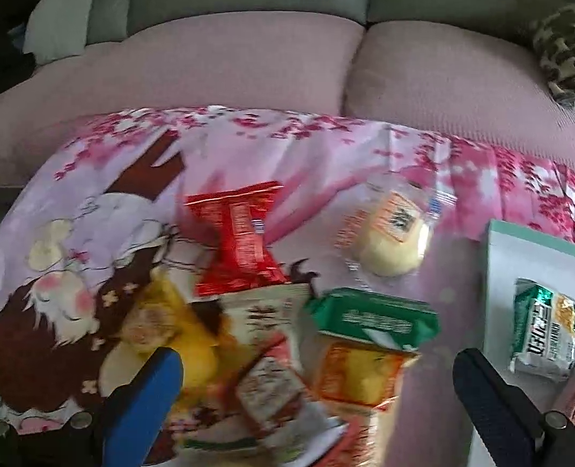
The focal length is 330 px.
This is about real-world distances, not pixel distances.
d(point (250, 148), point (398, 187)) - 6.9 in.
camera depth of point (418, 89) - 17.1 in.
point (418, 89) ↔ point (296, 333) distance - 16.1 in.
